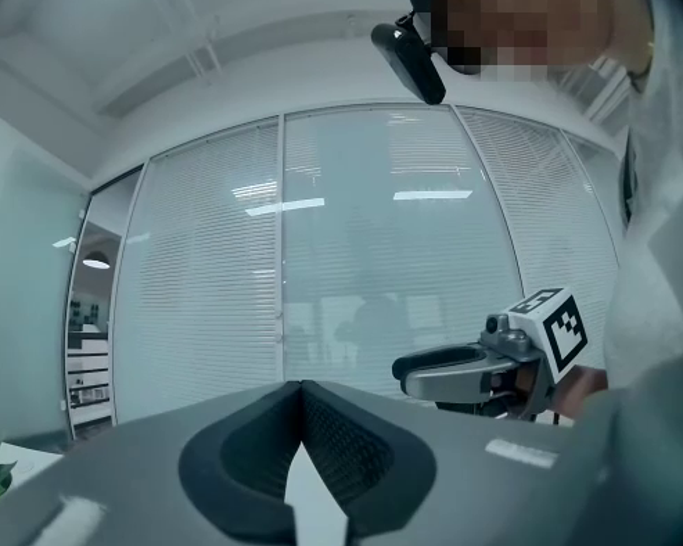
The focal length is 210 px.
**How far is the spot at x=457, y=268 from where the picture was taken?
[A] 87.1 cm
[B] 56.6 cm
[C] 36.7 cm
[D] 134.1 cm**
[A] 87.1 cm

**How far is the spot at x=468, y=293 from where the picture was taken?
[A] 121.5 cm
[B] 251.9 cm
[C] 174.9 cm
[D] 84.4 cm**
[D] 84.4 cm

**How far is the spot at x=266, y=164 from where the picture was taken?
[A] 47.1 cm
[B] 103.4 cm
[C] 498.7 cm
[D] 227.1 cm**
[B] 103.4 cm

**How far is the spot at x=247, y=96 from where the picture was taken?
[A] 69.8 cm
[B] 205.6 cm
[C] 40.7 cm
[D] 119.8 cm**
[D] 119.8 cm

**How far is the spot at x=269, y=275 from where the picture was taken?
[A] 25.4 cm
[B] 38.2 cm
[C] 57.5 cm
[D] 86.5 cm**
[D] 86.5 cm

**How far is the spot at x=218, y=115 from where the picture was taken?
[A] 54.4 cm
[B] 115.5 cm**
[B] 115.5 cm

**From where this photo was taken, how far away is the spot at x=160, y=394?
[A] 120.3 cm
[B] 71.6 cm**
[B] 71.6 cm

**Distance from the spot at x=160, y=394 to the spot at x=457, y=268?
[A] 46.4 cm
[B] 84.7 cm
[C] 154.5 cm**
[C] 154.5 cm

